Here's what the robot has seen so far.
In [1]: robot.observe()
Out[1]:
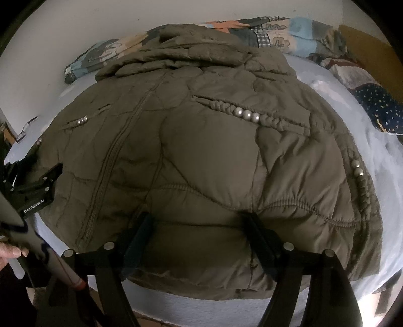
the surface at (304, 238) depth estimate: 0.087 metres
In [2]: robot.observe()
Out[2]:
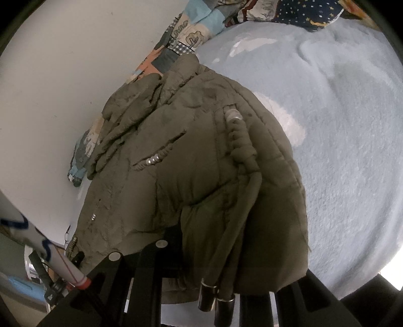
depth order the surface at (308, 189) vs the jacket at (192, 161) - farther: the jacket at (192, 161)
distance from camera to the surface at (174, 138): 0.183 metres
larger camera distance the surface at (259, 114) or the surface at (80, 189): the surface at (80, 189)
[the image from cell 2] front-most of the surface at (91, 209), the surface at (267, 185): the surface at (267, 185)
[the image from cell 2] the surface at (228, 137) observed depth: 0.116 metres
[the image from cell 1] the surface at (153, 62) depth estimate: 0.250 metres
